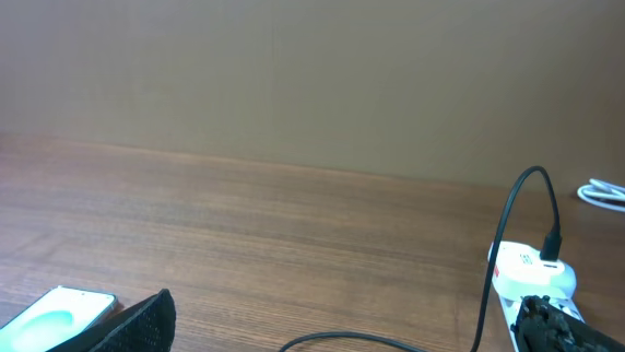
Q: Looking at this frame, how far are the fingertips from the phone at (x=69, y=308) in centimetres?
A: 34.1cm.
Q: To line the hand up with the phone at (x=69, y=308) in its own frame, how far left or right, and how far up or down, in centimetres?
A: Left by 25.0cm, then down by 16.3cm.
